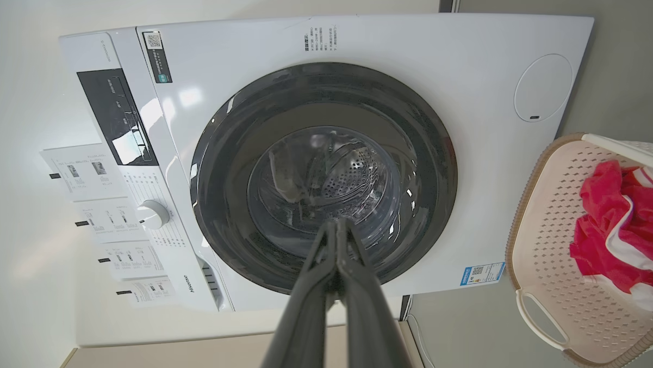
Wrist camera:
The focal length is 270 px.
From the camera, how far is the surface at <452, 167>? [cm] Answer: About 45.2 cm from the camera.
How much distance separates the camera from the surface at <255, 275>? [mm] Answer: About 563 mm.
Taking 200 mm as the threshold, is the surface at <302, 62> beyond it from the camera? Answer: yes
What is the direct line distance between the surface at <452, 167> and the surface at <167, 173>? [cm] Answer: That's roughly 49.7 cm.
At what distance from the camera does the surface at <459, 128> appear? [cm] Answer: The camera is 42.9 cm from the surface at <459, 128>.
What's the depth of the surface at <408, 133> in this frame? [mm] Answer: The surface at <408, 133> sits about 428 mm away.
